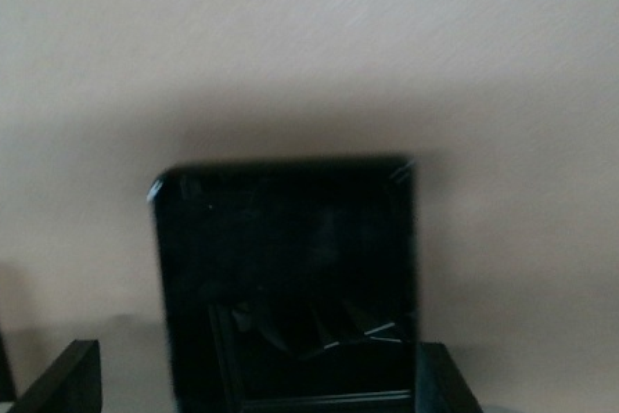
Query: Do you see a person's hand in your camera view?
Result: No, there is no person's hand in view.
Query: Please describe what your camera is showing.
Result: A glossy black object with a boxy outline and reflections on its face stands out against a plain, pale beige-grey surface, with dark gripper-like parts at the bottom edge of the view.
Query: What is the Euclidean distance from the gripper fingertips to the point located at (290, 284)?
Result: 3.5 cm
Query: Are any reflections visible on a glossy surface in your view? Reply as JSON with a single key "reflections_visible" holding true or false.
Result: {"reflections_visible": true}
